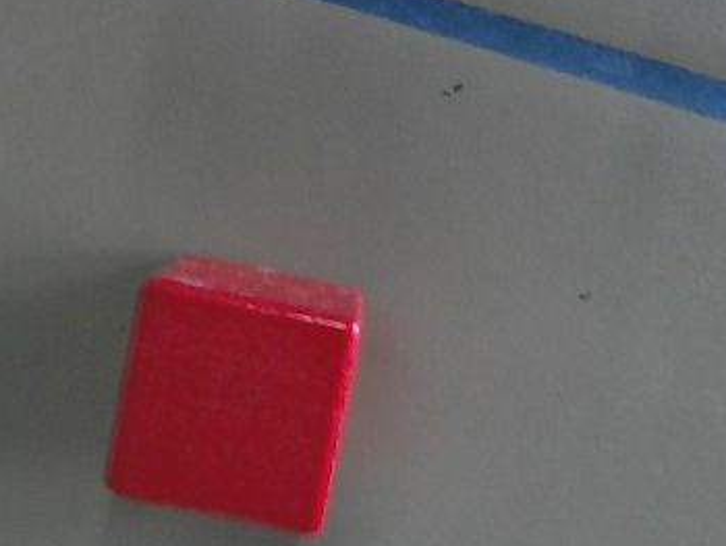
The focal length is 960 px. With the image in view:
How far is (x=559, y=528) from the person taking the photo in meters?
0.267

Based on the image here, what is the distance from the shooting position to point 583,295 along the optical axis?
25.9 cm

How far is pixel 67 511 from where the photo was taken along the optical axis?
0.267 m

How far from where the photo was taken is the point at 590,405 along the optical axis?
263 mm

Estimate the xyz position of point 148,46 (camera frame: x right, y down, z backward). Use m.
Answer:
(-0.057, -0.061, -0.252)

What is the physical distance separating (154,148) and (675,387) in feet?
0.503

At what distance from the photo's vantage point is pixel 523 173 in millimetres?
255

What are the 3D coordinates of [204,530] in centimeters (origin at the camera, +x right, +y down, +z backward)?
(-4.4, 7.0, -26.8)

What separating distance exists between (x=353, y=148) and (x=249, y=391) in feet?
0.251

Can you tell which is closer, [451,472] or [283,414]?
[283,414]

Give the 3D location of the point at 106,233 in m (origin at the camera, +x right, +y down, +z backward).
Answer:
(-0.069, -0.011, -0.258)

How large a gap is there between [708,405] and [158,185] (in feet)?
0.520

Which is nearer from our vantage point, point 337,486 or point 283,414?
point 283,414

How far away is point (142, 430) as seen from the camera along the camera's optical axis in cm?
21.3

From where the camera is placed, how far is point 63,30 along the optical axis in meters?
0.251

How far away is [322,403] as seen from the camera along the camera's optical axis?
0.212 metres

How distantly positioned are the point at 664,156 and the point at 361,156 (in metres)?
0.080

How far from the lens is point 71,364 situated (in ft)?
0.861

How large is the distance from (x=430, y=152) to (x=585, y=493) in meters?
0.101

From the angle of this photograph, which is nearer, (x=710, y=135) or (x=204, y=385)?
(x=204, y=385)
